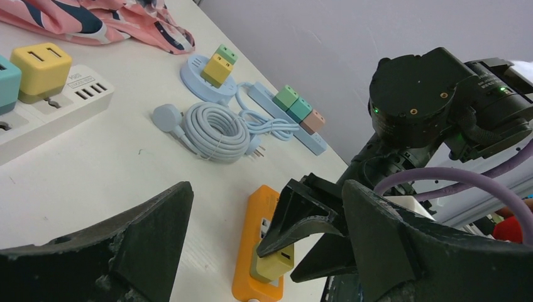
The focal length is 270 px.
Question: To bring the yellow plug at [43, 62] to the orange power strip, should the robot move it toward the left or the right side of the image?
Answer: right

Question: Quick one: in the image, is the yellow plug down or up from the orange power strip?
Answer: up

